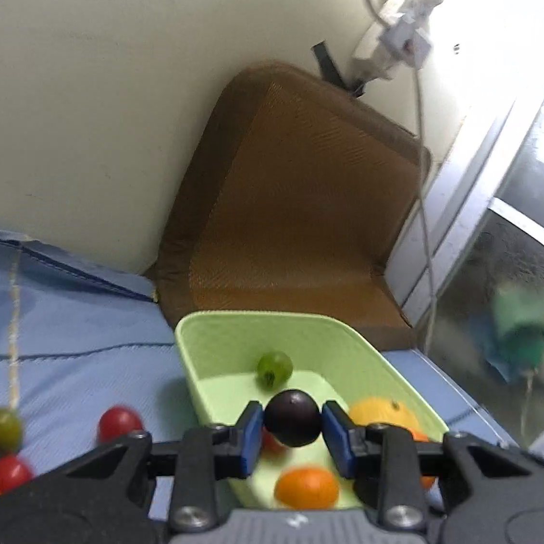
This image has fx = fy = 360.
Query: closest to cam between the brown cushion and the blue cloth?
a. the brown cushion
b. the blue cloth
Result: b
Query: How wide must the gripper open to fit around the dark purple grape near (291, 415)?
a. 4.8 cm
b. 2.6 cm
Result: b
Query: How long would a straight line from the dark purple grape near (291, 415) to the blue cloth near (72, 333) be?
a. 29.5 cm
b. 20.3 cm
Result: b
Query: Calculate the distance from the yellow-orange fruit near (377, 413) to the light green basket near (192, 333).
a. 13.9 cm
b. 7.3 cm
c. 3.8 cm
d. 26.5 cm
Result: a
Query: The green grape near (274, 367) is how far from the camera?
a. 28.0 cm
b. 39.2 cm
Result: a
